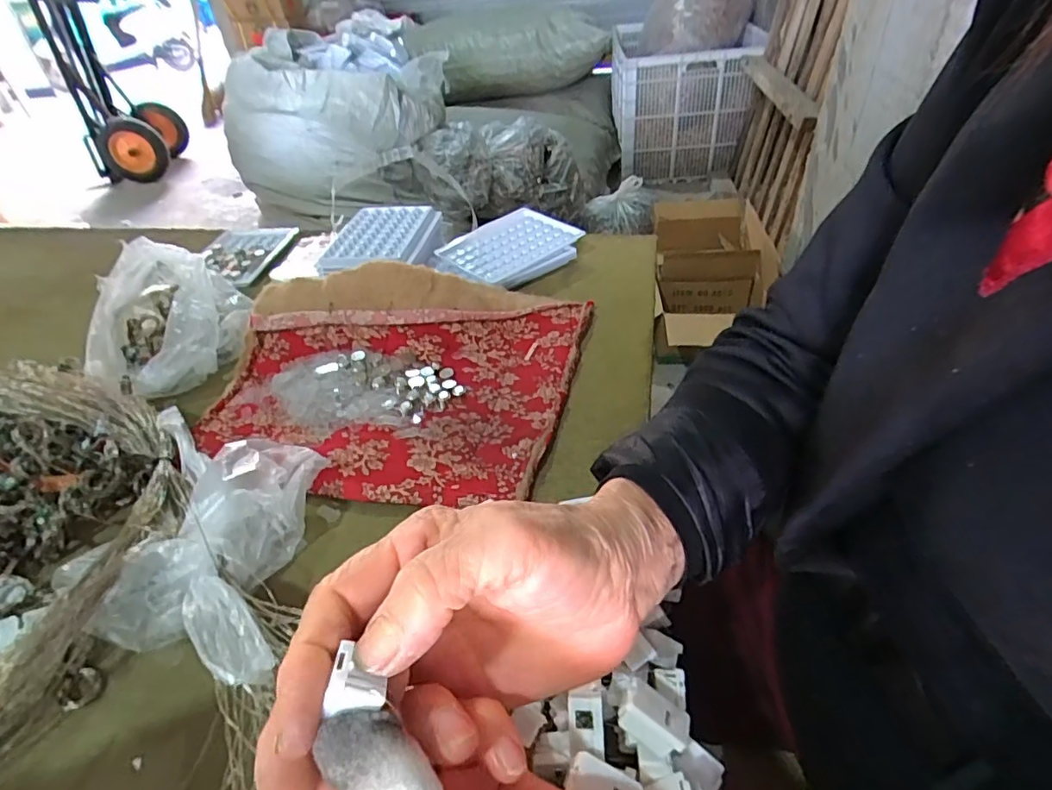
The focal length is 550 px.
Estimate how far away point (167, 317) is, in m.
0.420
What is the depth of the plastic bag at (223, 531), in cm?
29.6
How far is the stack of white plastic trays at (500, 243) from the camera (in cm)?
57.3
